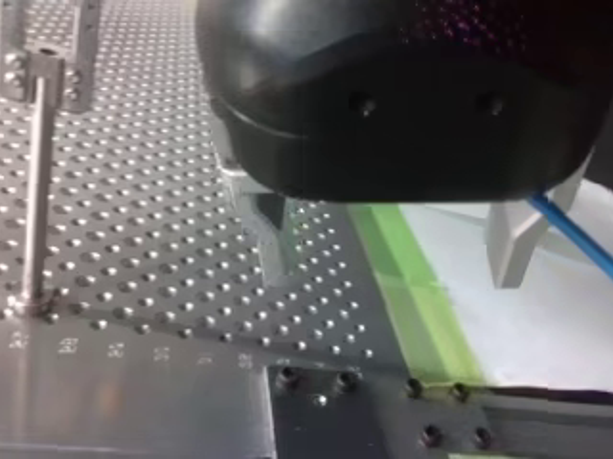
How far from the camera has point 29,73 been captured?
219 millimetres

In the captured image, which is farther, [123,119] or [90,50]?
[123,119]

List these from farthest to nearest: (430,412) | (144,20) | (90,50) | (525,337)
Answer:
(144,20) → (525,337) → (430,412) → (90,50)

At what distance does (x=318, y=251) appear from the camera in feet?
1.29

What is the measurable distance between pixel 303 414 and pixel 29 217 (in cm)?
14.7

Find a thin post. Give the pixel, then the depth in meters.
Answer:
[33, 201], 0.249 meters

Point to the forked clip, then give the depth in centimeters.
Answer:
[39,73], 22.0 centimeters

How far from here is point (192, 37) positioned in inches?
26.68

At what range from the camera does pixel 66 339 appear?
271 mm

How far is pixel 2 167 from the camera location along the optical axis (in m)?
0.36

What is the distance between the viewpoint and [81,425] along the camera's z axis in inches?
9.35

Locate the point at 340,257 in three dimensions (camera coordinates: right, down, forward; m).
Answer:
(0.023, 0.019, 0.396)

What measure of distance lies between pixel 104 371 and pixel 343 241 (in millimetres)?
198

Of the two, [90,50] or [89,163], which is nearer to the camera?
[90,50]

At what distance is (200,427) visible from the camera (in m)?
0.25

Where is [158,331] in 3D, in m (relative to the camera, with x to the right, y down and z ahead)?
(-0.073, 0.050, 0.291)

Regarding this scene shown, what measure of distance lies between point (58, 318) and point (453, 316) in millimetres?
234

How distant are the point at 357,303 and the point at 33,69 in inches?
8.55

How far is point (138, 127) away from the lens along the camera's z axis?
0.46 metres
